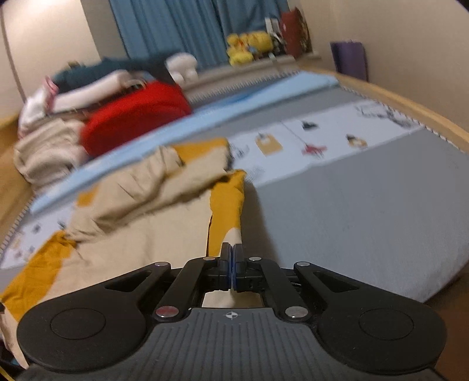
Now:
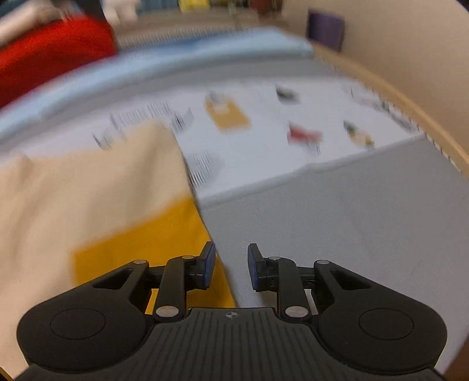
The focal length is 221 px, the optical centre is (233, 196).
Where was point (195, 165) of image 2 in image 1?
[249, 173]
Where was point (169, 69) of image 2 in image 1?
[231, 118]
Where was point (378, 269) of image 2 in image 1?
[348, 211]
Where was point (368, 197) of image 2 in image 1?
[350, 176]
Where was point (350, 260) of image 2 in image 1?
[328, 207]
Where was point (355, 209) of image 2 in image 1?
[338, 183]
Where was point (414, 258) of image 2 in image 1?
[382, 207]
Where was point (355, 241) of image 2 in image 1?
[334, 198]
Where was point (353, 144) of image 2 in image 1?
[350, 147]
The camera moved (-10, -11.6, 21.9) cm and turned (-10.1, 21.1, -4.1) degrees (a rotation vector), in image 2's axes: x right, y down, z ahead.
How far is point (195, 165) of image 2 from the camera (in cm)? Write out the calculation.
Same point in image 1: (249, 173)
Lens distortion: small
With the camera's turn undone = (249, 173) rotated by (10.1, -21.1, 4.1) degrees = (168, 128)
Disparity in y = 128 - 165 = -37 px
Pixels from centre = 128 - 196 = -68 px
Depth = (focal length * move down - pixels from centre * move ahead) / disparity = (221 * (-11.6) - (-68) * 21.9) / (-37) = (-2563.6 - (-1489.2)) / (-37) = -1074.4 / (-37) = 29.0 cm
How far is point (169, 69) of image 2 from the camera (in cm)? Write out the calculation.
Same point in image 1: (231, 118)
Lens distortion: too large to triangulate
Estimated depth ≈ 55.0 cm
